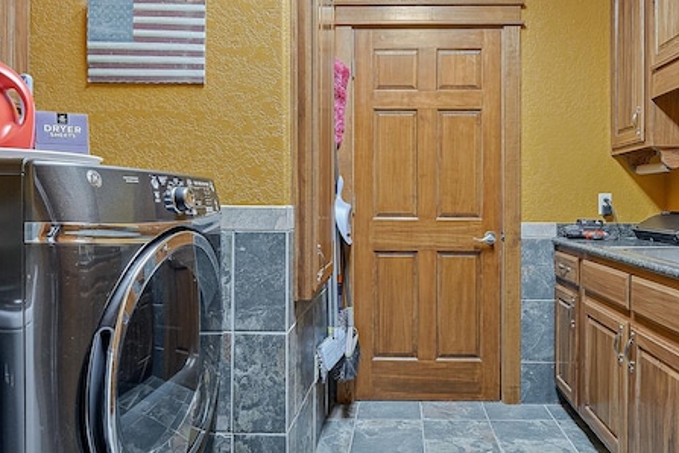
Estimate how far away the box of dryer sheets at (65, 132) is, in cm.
138.4
